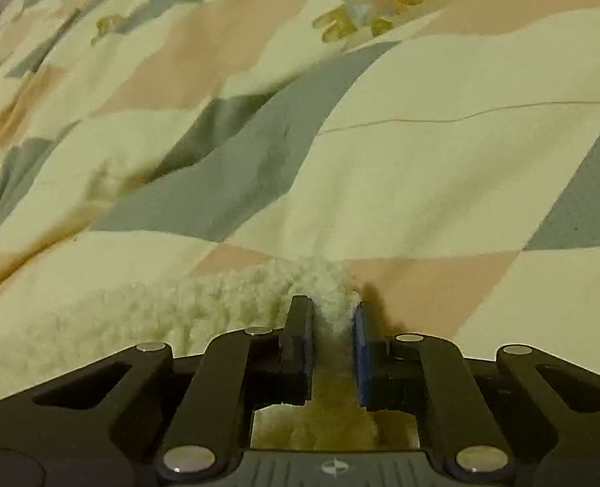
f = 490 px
(1) nearer the camera? the quilt @ column 473, row 99 or the fleece garment @ column 235, row 296
Solution: the fleece garment
(2) How far off is the spot at column 3, row 37 from whoever took this picture?
Solution: 81.0cm
(3) Taking 35cm as the threshold, is the spot at column 312, row 196 beyond it from the camera? Write 1 for yes and 0 for no.
Solution: 0
(4) How far is the fleece garment @ column 235, row 296 located from the quilt @ column 473, row 99?
Solution: 13.2cm
(5) Measured from the camera, is the spot at column 593, row 92 farther than the spot at column 222, row 134? Write 1 for yes and 0 for no.
Solution: 0
(6) Compared with the spot at column 342, row 108, is the spot at column 337, row 298 closer to the camera? Write 1 for yes and 0 for no.
Solution: 1
(7) Estimate, in the real 3D scene, the distance from the spot at column 337, row 298 to the spot at column 593, row 92.
Solution: 13.2cm
(8) For this image, determine the depth of the spot at column 591, row 215.
Solution: 14.4cm
